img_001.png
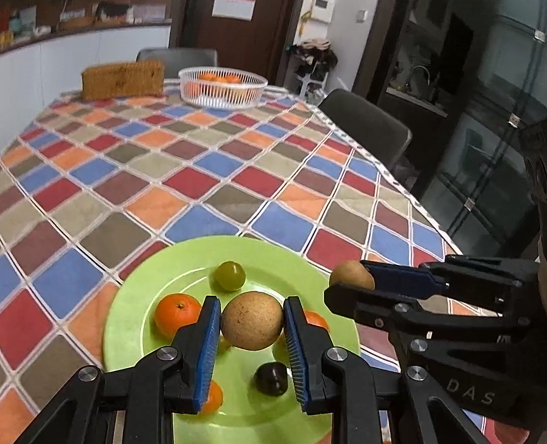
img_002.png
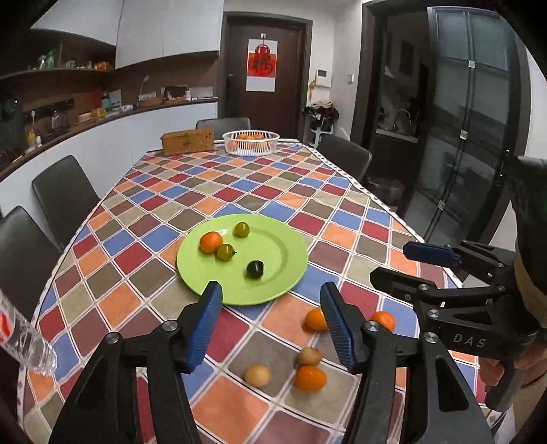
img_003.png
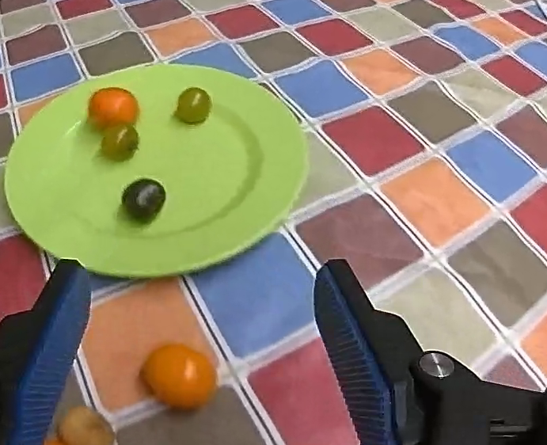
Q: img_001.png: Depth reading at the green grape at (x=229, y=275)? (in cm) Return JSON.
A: {"result_cm": 24.0}
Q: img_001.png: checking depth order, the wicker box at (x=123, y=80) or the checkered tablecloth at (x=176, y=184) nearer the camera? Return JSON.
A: {"result": "checkered tablecloth"}
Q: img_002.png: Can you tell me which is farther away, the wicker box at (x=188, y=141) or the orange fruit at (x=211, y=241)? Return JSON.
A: {"result": "wicker box"}
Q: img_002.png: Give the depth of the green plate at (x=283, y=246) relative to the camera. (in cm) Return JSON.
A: {"result_cm": 37.9}
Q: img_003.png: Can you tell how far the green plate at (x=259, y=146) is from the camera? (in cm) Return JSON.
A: {"result_cm": 35.8}
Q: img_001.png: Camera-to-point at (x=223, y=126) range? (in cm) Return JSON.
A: {"result_cm": 57.1}
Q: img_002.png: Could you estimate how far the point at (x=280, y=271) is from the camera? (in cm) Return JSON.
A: {"result_cm": 32.9}
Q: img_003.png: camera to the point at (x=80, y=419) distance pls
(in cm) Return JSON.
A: {"result_cm": 20.7}
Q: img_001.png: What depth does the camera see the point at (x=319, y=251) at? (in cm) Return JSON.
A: {"result_cm": 33.1}
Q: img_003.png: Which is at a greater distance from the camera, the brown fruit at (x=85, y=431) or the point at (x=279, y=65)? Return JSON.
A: {"result": "point at (x=279, y=65)"}
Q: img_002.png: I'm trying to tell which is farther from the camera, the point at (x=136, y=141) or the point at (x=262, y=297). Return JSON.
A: {"result": "point at (x=136, y=141)"}
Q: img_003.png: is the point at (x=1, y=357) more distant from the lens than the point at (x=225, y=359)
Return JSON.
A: {"result": false}
